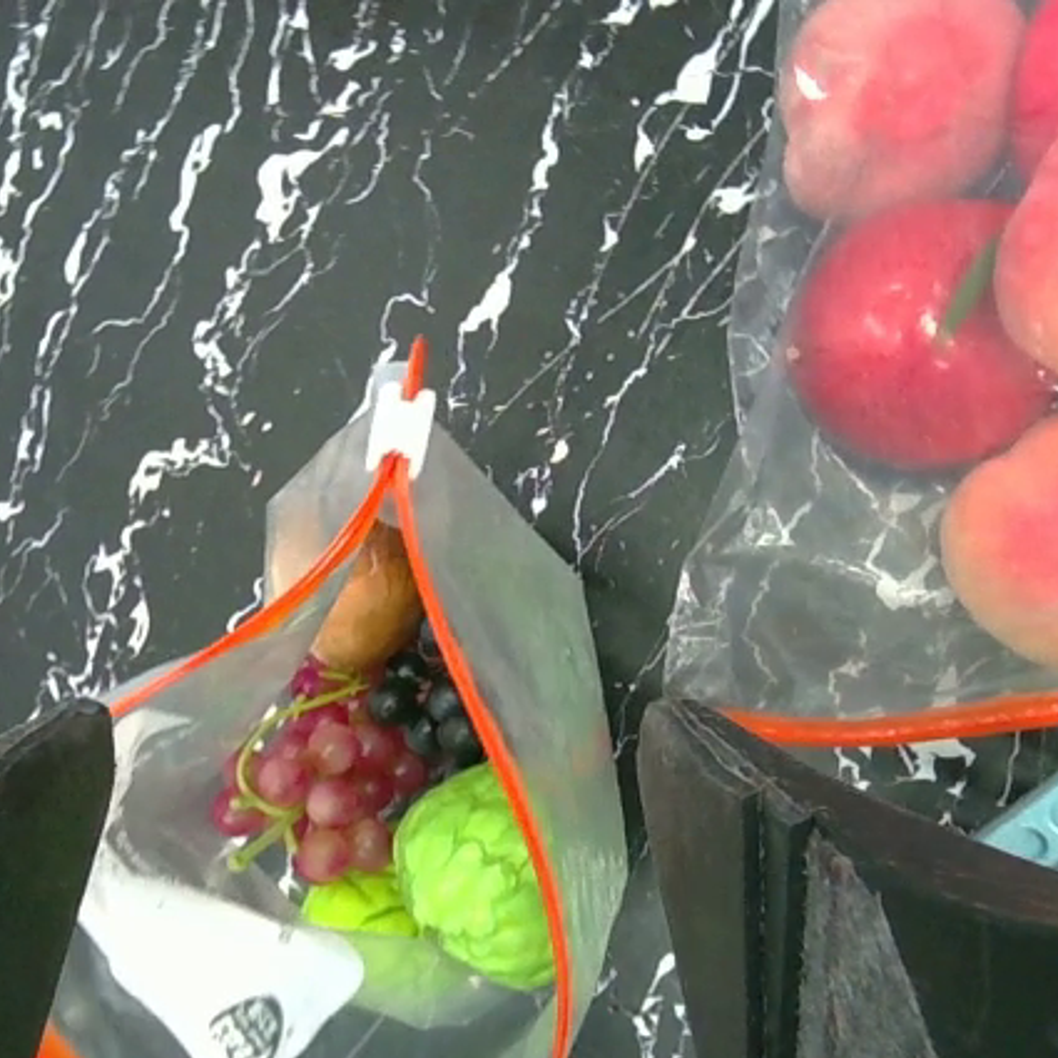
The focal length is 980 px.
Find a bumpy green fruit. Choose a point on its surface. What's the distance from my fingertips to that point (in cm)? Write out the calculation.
Where the fingertips would meet: at (376, 717), depth ≈ 14.9 cm
Bumpy green fruit: at (469, 884), depth ≈ 28.3 cm
Forward = object depth - fingertip depth = 28.3 - 14.9 = 13.4 cm
Right of the fingertips ≈ 1.9 cm
Down from the fingertips ≈ 6.4 cm
Straight-line distance = √(forward² + right² + down²) = √(13.4² + 1.9² + 6.4²) = 15.0 cm
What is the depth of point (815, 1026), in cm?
8.9
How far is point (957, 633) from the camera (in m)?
0.320
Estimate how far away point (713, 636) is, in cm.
35.6
